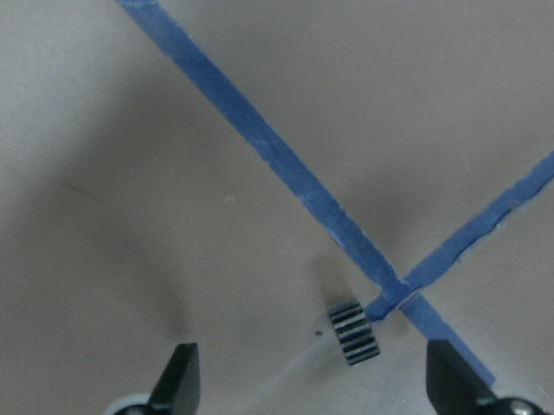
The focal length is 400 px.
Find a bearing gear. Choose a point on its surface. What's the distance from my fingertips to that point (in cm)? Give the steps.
Where the fingertips would meet: pixel (310, 352), depth ≈ 16.0 cm
Bearing gear: pixel (353, 334), depth ≈ 15.1 cm
Forward = object depth - fingertip depth = 15.1 - 16.0 = -0.9 cm
Right of the fingertips ≈ 1.6 cm
Down from the fingertips ≈ -1.0 cm
Total distance = √(forward² + right² + down²) = √((-0.9)² + 1.6² + (-1.0)²) = 2.1 cm
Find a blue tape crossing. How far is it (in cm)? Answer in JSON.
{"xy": [399, 292], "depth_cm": 15.5}
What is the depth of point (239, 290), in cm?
15.3
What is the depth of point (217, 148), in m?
0.144
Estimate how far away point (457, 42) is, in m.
0.140
